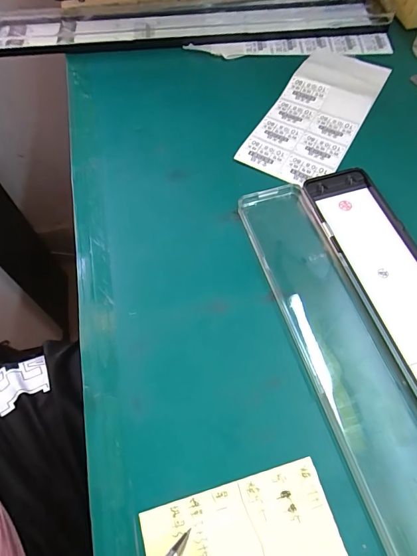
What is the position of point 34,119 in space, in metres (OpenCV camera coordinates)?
(-0.355, -0.324, 0.758)

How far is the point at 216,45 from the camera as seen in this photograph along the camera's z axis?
42.3 cm

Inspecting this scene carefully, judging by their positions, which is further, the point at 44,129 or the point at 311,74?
the point at 44,129

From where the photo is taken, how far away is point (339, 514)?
0.204 metres

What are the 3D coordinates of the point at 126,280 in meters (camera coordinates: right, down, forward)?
(-0.062, 0.002, 0.279)

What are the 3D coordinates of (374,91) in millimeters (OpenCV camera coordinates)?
(166, -186, 371)

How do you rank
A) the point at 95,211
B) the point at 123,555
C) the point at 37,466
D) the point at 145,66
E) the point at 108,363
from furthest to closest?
the point at 145,66, the point at 37,466, the point at 95,211, the point at 108,363, the point at 123,555

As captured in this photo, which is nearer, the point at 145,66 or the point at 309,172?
the point at 309,172

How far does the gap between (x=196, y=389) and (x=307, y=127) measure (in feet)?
0.865

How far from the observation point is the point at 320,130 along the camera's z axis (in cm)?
35.0

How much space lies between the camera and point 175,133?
355 millimetres

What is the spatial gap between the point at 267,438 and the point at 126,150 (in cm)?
27.1

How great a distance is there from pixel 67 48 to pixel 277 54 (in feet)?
0.768

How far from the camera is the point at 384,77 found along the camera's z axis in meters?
0.384

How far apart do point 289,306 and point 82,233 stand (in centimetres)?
17.4

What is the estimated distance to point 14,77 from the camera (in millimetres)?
680

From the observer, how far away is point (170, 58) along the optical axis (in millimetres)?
417

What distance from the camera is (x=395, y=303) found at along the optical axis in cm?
25.8

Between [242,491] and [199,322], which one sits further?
[199,322]

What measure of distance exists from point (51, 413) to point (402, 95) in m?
0.490

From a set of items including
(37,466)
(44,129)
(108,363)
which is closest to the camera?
(108,363)

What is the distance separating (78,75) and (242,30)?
0.191m

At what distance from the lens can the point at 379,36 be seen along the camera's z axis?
1.369ft
